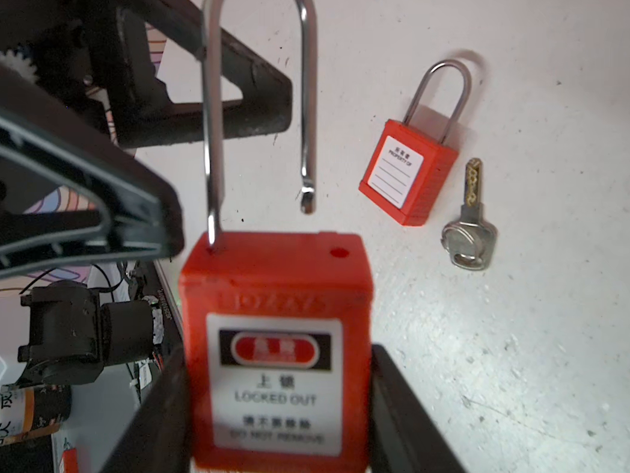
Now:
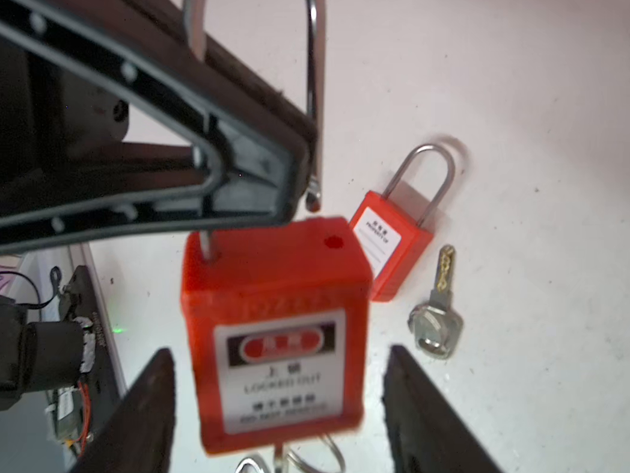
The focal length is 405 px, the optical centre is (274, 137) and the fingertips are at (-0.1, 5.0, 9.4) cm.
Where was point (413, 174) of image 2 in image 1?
[432, 96]
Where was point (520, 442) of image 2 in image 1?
[567, 337]
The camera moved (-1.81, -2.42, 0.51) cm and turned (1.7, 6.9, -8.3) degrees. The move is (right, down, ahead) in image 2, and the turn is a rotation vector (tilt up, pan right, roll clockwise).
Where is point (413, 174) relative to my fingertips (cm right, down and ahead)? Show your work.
In image 1: (432, 96)
Lens distortion: small, but non-square pixels can throw off triangulation
Estimated depth: about 24.2 cm
Right of the camera: about 8.4 cm
Down from the camera: about 2.0 cm
Offset = (right, down, depth) - fingertips = (8.4, 2.0, 24.2) - (-0.1, 5.0, 9.4) = (8.5, -3.0, 14.8) cm
Between the fingers? no
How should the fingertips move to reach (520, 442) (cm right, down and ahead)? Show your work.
In image 1: (567, 337)
Lens distortion: small, but non-square pixels can throw off triangulation
Estimated depth: about 17.6 cm
Right of the camera: about 10.8 cm
Down from the camera: about 12.4 cm
Offset = (right, down, depth) - fingertips = (10.8, 12.4, 17.6) - (-0.1, 5.0, 9.4) = (10.9, 7.4, 8.2) cm
Between the fingers? no
